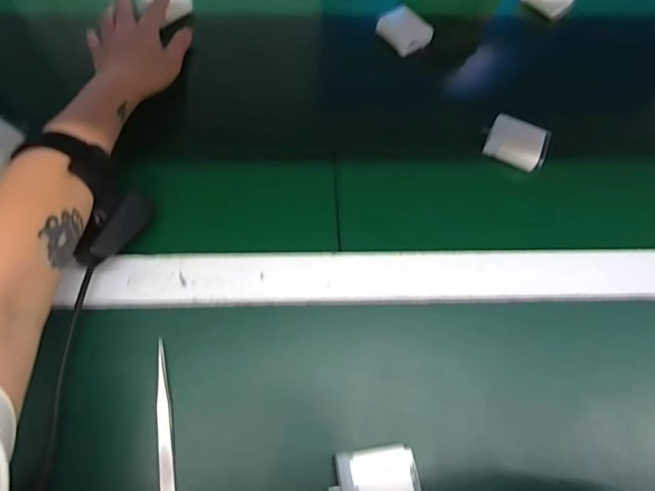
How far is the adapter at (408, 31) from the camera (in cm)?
48.8
